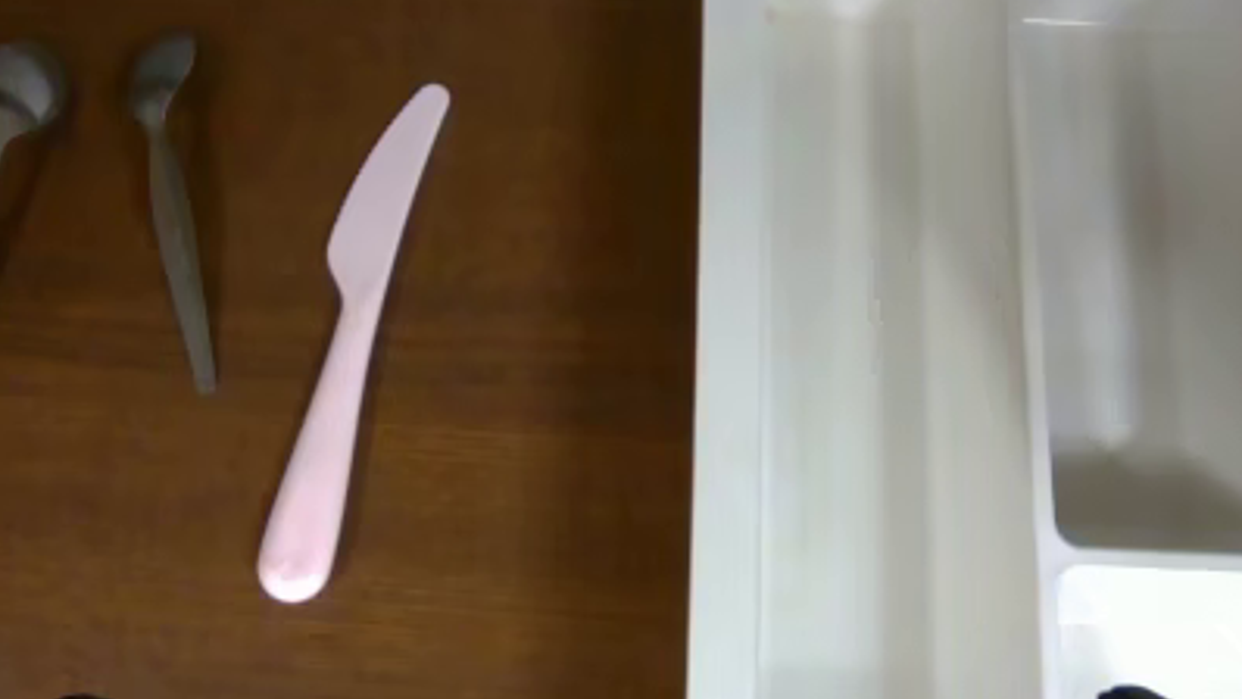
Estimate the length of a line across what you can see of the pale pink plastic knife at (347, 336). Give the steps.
True size ≈ 16.5 cm
Edges: (281, 601), (406, 104)
Size in pixels = sqrt((406 - 281)^2 + (601 - 104)^2) = 512 px
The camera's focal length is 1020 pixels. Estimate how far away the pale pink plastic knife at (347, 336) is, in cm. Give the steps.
Distance from the camera = focal length * true size / size in pixels = 1020 * 16.5 / 512 = 32.9 cm
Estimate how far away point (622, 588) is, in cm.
30.5
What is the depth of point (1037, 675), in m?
0.26
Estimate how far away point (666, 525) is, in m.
0.31
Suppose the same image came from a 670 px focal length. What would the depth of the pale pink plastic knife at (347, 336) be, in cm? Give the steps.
Distance from the camera = focal length * true size / size in pixels = 670 * 16.5 / 512 = 21.6 cm
